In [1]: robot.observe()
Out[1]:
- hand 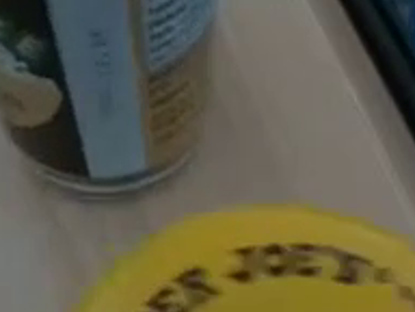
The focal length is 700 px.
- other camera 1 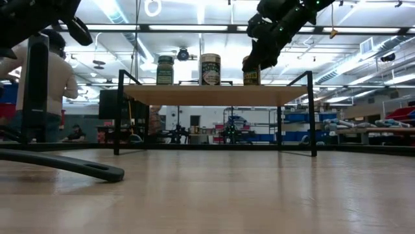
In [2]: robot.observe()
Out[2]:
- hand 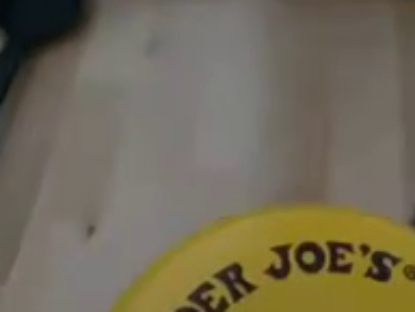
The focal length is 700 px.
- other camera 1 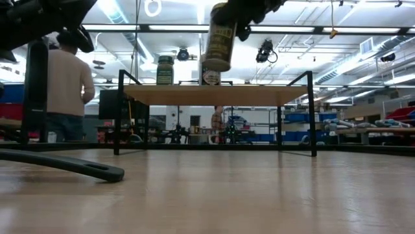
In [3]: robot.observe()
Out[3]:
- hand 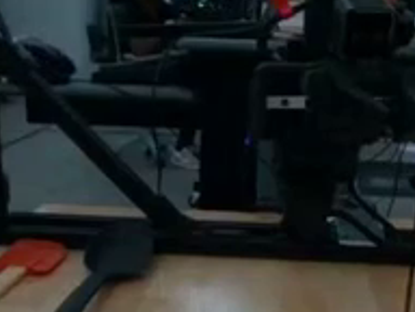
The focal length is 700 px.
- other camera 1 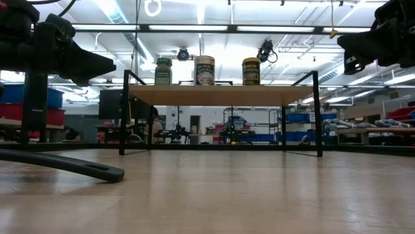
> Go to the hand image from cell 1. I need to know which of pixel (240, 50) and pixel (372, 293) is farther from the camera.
pixel (240, 50)
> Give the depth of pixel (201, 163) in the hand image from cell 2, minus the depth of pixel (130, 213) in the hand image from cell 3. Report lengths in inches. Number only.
-16.9
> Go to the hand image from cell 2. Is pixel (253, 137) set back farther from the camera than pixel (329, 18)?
no
